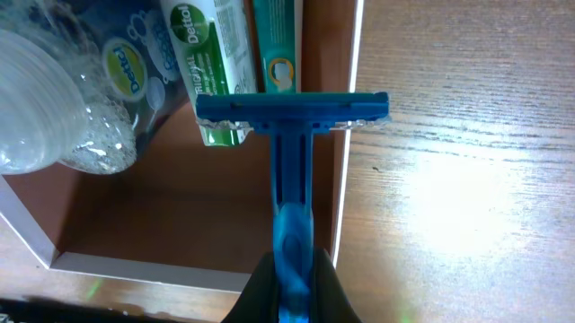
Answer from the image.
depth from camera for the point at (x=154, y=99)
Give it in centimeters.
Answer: 13.0 centimeters
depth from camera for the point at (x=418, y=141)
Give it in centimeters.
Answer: 20.4 centimeters
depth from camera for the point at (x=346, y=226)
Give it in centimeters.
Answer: 26.2 centimeters
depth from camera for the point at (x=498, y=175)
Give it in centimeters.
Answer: 21.1 centimeters
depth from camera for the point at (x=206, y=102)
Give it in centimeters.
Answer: 7.3 centimeters
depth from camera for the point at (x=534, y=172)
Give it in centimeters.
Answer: 20.5 centimeters
